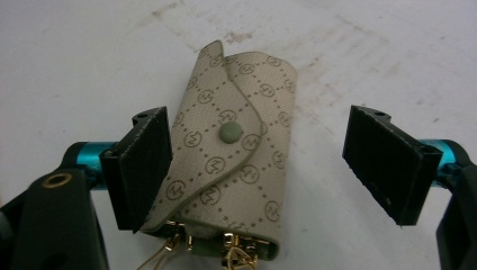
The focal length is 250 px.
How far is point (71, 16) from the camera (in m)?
0.203
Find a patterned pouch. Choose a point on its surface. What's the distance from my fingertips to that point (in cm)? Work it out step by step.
Where the fingertips would meet: pixel (257, 149), depth ≈ 11.2 cm
Patterned pouch: pixel (214, 212), depth ≈ 9.7 cm
Ahead = object depth - fingertip depth = 9.7 - 11.2 = -1.5 cm
Right of the fingertips ≈ -1.8 cm
Down from the fingertips ≈ 2.4 cm
Straight-line distance = sqrt(ahead^2 + right^2 + down^2) = sqrt((-1.5)^2 + (-1.8)^2 + 2.4^2) = 3.4 cm
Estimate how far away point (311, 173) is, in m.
0.134
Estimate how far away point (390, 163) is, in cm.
8.0
